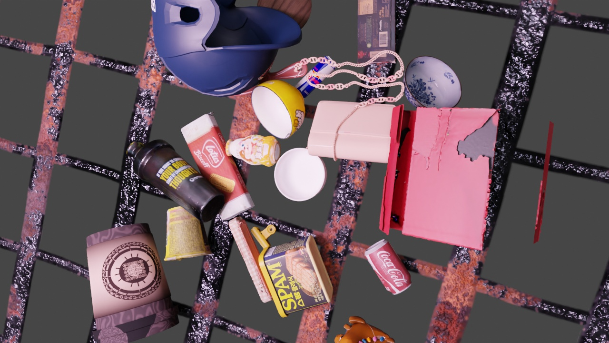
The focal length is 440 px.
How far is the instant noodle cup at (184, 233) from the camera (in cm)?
93.4
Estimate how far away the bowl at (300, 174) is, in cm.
87.9
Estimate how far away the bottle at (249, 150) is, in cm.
89.9
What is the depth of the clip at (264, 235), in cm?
91.8
